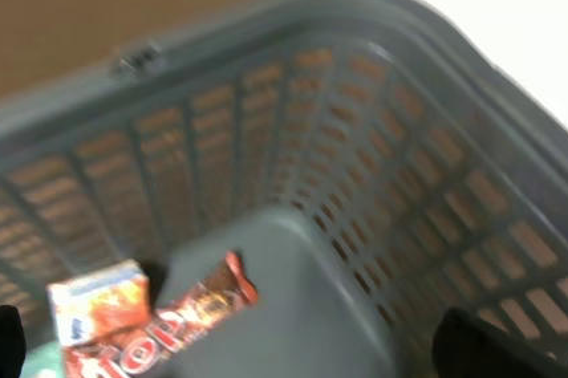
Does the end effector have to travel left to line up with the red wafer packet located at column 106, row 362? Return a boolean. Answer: true
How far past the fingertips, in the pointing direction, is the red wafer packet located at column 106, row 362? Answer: 0.171 m
